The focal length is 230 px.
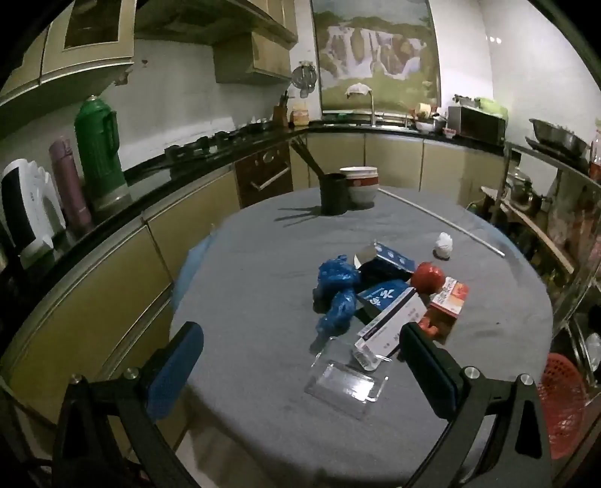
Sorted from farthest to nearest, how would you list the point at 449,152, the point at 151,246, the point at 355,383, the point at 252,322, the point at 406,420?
the point at 449,152 > the point at 151,246 > the point at 252,322 > the point at 355,383 > the point at 406,420

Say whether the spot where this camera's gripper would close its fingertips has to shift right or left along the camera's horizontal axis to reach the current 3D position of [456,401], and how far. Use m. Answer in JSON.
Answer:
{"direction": "right", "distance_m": 0.054}

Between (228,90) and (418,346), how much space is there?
202.6 cm

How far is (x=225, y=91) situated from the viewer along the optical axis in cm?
141.4

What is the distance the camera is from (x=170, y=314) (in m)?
0.542

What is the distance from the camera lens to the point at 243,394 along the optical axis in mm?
246

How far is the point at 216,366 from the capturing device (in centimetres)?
29.4

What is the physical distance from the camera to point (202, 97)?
1.249m

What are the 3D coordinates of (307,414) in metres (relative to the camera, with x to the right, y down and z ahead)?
(0.008, 0.174, 0.210)

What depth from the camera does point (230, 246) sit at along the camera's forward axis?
0.672 metres

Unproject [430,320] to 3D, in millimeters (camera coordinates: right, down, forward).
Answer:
(175, 85, 265)

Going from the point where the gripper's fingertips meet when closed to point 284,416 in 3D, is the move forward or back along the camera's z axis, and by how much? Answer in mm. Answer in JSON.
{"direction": "forward", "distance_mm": 82}

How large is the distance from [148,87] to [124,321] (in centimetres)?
130.8

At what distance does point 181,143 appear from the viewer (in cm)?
116.2

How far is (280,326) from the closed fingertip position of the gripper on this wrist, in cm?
24.0

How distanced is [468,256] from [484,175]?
142.5 cm

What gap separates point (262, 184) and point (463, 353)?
99.1 centimetres

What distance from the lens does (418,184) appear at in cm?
145.4

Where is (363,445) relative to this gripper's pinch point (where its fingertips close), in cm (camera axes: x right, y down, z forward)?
(6.2, 15.0, 3.2)

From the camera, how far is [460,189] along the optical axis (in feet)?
4.414

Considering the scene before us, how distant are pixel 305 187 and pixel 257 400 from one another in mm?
1569

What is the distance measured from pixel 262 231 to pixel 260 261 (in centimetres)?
13.8

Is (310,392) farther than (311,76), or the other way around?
(311,76)

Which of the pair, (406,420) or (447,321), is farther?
(447,321)

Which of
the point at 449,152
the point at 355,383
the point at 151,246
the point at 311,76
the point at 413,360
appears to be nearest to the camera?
the point at 413,360

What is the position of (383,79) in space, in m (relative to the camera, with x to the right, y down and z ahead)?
(0.785, -1.672, 1.578)

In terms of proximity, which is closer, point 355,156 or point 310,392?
point 310,392
